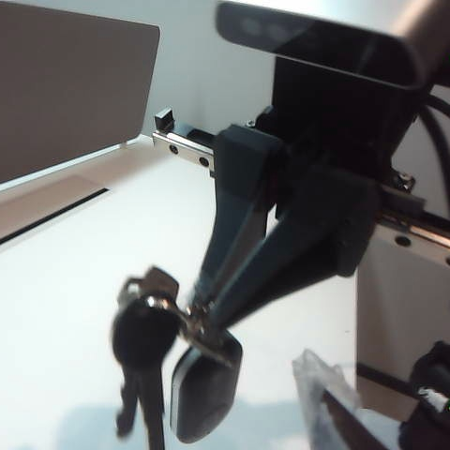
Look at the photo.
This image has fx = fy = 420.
How far apart are the fingertips and the dark-headed key? (in centimeters)
The fingertips are 4.0 cm from the dark-headed key.
